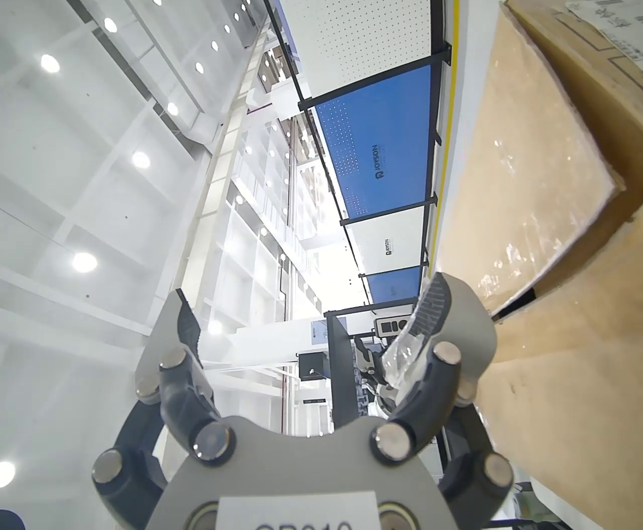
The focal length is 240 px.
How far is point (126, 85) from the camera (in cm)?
329.0
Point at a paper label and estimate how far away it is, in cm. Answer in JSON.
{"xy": [333, 510], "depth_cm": 4.7}
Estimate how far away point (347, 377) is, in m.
0.88
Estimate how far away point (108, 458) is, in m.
0.06
